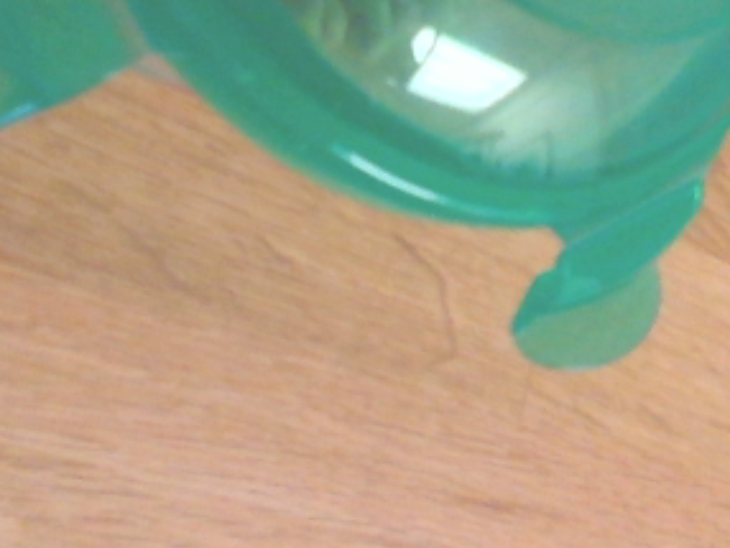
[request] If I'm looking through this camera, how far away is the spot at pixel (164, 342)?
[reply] 0.277 m.
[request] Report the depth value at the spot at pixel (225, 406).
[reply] 0.287 m.
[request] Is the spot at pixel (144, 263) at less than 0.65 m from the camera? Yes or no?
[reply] Yes.
